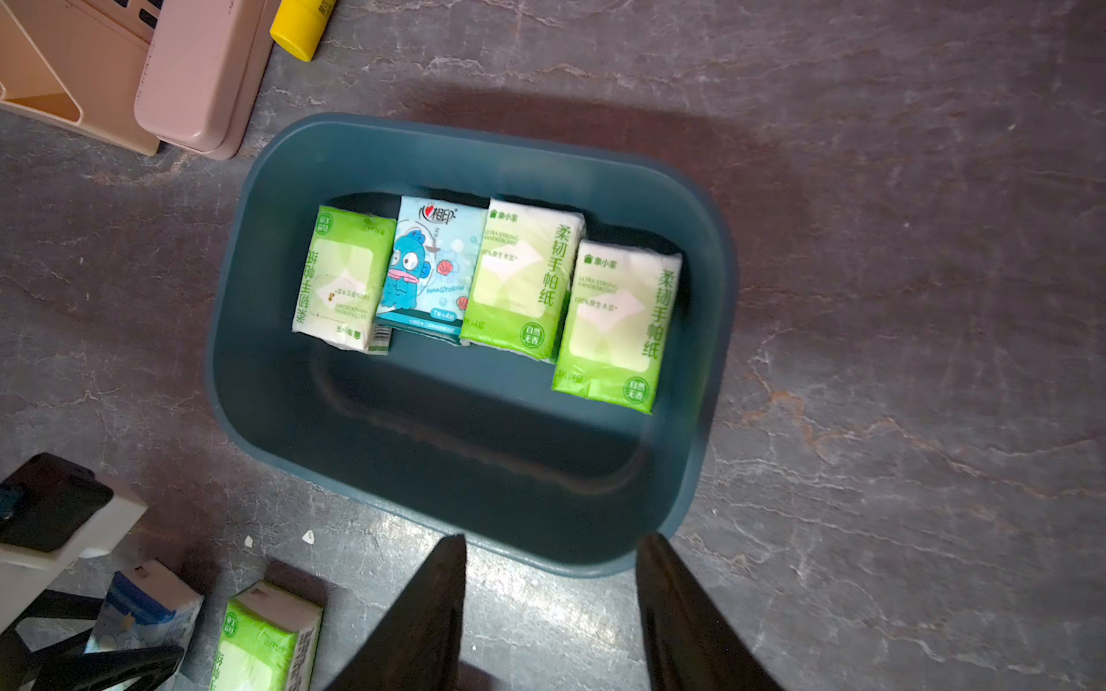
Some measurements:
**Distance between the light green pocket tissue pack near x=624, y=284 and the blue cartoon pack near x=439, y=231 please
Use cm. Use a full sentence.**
The actual distance between the light green pocket tissue pack near x=624, y=284 and the blue cartoon pack near x=439, y=231 is close to 10.4cm.

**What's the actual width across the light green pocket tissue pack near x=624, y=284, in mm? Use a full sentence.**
The width across the light green pocket tissue pack near x=624, y=284 works out to 49mm.

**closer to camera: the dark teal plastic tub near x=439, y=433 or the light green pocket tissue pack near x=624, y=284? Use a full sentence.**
Of the light green pocket tissue pack near x=624, y=284 and the dark teal plastic tub near x=439, y=433, the one nearer the lens is the light green pocket tissue pack.

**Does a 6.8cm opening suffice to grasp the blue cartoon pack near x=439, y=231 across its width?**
yes

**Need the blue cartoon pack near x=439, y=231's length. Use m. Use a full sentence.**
From one end to the other, the blue cartoon pack near x=439, y=231 is roughly 0.069m.

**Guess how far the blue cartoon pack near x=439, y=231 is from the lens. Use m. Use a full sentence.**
Measured from the camera, the blue cartoon pack near x=439, y=231 is 0.215m away.

